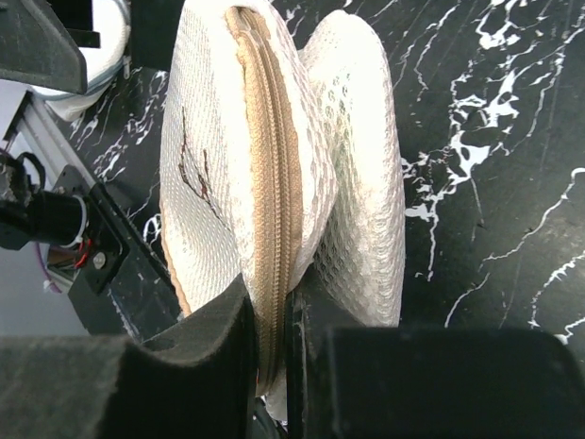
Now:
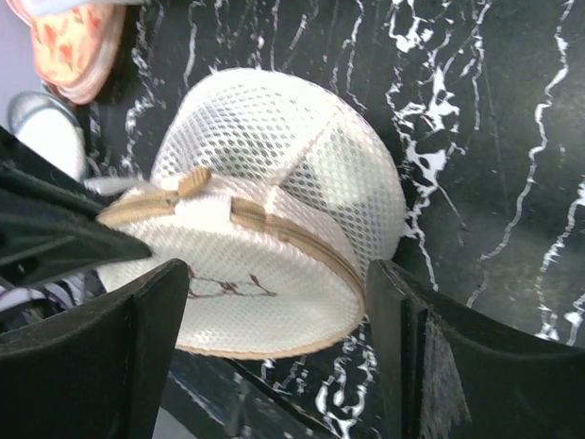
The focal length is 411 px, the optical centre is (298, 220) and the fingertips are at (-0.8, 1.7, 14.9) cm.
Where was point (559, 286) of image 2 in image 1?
[556, 305]
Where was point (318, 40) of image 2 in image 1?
[405, 15]
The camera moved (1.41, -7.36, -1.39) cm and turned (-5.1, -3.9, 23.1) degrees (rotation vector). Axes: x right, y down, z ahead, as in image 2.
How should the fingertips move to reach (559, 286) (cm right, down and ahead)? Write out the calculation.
In image 1: (556, 305)
Lens distortion: small
Corrected for the turn = (556, 305) rotated by (5.1, 3.9, -23.1) degrees = (601, 154)
Parallax in y = 154 - 286 = -132 px
Pixels from centre = 154 - 220 = -66 px
Depth = (focal length * move down - pixels from centre * move ahead) / parallax = (411 * (-7.36) - (-66) * (-1.39)) / (-132) = (-3024.96 - 91.74) / (-132) = -3116.7 / (-132) = 23.6 cm
Right of the camera ≈ 15.2 cm
Down from the camera ≈ 3.8 cm
Offset = (right, down, depth) - fingertips = (15.2, 3.8, 23.6) - (-0.8, 1.7, 14.9) = (16.0, 2.1, 8.7) cm
Between the fingers? no
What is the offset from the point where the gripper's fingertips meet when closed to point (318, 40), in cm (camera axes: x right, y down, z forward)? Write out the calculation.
In image 1: (405, 15)
Lens distortion: small
Corrected for the turn = (405, 15) rotated by (5.1, 3.9, -23.1) degrees = (338, -69)
Parallax in y = -69 - 40 = -109 px
Pixels from centre = -69 - 220 = -289 px
Depth = (focal length * move down - pixels from centre * move ahead) / parallax = (411 * (-7.36) - (-289) * (-1.39)) / (-109) = (-3024.96 - 401.71) / (-109) = -3426.67 / (-109) = 31.4 cm
Right of the camera ≈ 1.5 cm
Down from the camera ≈ -13.9 cm
Offset = (right, down, depth) - fingertips = (1.5, -13.9, 31.4) - (-0.8, 1.7, 14.9) = (2.3, -15.6, 16.5) cm
Between the fingers? no
